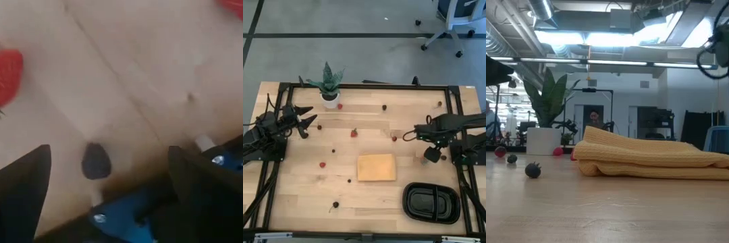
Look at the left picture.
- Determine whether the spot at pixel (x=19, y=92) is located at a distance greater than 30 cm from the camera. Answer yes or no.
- No.
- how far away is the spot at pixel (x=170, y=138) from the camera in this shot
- ~19.6 cm.
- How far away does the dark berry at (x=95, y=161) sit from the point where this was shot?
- ~18.2 cm.
